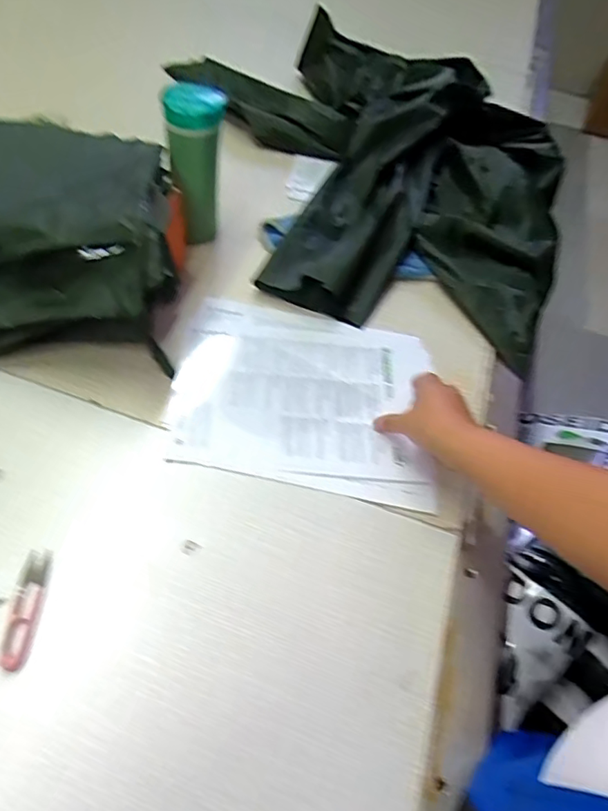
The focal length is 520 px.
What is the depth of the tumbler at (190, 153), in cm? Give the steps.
Edge pixels: (201, 84), (188, 244)
Actual span ~ 21.1 cm
Apparent span = sqrt((201 - 188)**2 + (244 - 84)**2) = 161 px
Distance from the camera = focal length * actual span / apparent span = 520 * 21.1 / 161 = 68.1 cm
